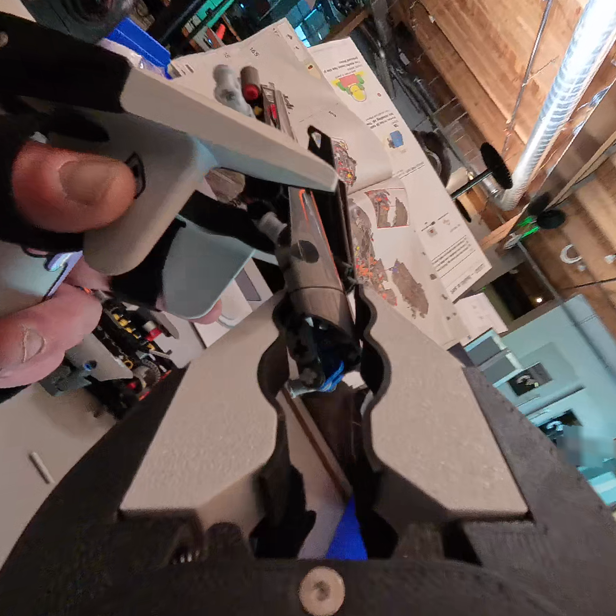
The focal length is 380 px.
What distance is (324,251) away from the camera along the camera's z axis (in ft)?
0.400

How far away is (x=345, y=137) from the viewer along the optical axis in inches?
19.90

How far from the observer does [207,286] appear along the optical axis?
18.7 centimetres

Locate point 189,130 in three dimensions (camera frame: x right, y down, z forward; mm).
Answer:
(-33, -49, 112)

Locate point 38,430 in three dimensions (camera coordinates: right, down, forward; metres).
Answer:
(-0.189, 0.087, 0.273)

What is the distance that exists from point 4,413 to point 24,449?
0.028 meters

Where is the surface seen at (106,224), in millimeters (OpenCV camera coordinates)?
(-59, -24, 116)

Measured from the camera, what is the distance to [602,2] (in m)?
2.196

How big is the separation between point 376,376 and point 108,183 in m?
0.091

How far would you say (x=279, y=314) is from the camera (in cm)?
11.7

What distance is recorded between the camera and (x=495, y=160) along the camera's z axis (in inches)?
113.31

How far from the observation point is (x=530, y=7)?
13.295 feet

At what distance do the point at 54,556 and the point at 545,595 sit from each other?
70 millimetres

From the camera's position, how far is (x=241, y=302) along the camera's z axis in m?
0.637

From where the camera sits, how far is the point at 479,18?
4.994 metres
